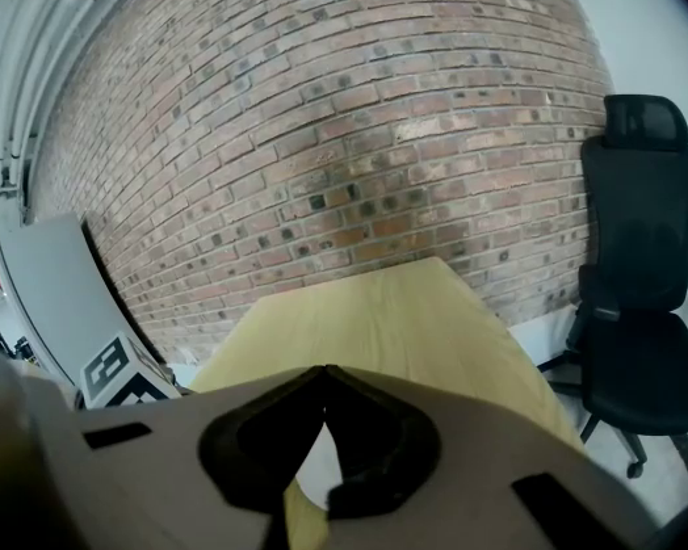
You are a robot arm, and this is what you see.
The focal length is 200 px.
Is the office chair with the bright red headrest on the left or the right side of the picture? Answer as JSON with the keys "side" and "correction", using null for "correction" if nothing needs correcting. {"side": "right", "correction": "The chair's headrest is black, not bright red."}
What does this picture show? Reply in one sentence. A gripper's wide-angle camera view shows a light wooden table against a brick wall, with a black office chair to the right.
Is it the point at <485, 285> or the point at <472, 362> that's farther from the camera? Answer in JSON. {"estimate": "point at <485, 285>"}
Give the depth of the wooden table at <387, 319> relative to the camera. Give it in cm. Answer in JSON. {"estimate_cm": 38.2}
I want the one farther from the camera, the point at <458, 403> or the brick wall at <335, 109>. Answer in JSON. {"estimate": "brick wall at <335, 109>"}
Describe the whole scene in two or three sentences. The dark jaws of a gripper reach in from the bottom of a wide-angle view, above a pale wooden table. Behind the table is a brick wall, and a black office chair stands on the right. On the left are a grey panel and a white block with a black-and-white marker pattern.
